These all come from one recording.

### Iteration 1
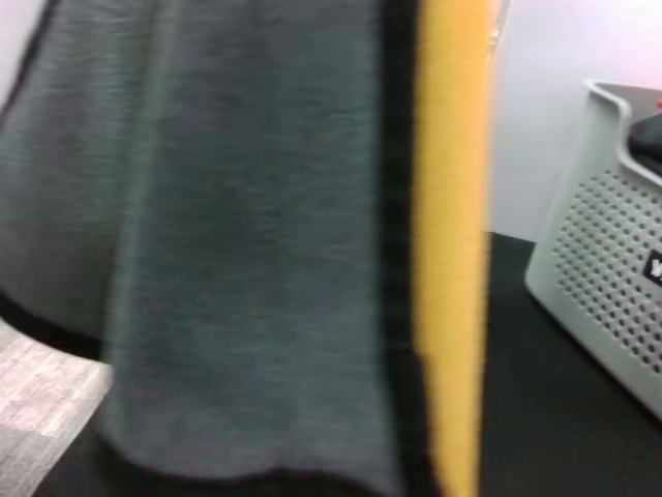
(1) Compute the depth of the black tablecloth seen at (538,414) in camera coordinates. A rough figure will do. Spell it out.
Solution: Four hundred sixteen millimetres.
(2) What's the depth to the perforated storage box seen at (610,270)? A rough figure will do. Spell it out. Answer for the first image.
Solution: Four hundred sixty-nine millimetres.

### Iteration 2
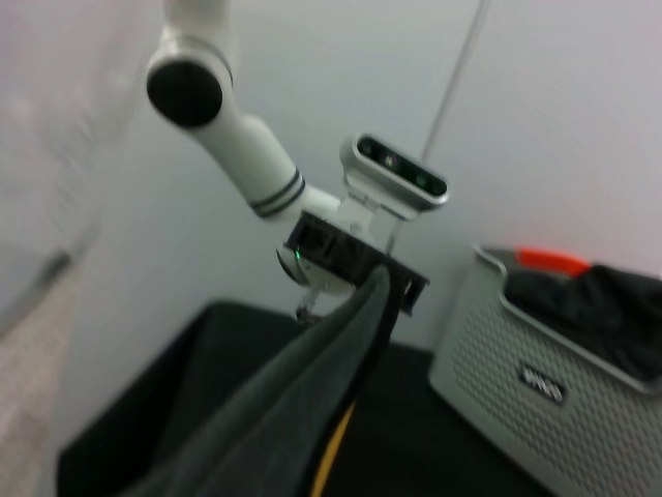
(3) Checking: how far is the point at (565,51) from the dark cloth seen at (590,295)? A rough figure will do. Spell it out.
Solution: Three hundred eighteen millimetres.
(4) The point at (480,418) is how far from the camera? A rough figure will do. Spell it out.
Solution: Six hundred ninety-seven millimetres.
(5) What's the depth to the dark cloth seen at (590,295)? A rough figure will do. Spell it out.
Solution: Six hundred sixty-one millimetres.
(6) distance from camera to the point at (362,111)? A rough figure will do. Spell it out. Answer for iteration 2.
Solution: Seven hundred seventy-two millimetres.

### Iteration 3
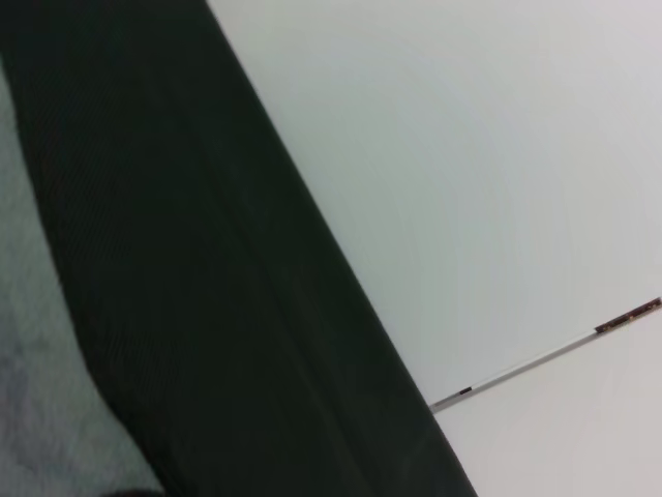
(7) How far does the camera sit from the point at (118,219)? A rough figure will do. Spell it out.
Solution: Two hundred fifty-three millimetres.
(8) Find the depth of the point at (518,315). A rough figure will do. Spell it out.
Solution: Four hundred forty-four millimetres.
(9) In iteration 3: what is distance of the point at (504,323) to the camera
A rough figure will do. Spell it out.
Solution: Four hundred forty-six millimetres.
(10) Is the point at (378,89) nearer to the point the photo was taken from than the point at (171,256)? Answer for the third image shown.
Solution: Nope.
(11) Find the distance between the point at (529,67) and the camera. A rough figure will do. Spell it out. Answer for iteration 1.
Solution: Five hundred ninety-two millimetres.
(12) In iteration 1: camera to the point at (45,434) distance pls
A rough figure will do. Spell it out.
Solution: One thousand one hundred sixty-six millimetres.
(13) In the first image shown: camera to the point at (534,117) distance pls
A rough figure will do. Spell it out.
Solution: Six hundred nine millimetres.
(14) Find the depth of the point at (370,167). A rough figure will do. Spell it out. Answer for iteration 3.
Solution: Four hundred fifty-seven millimetres.
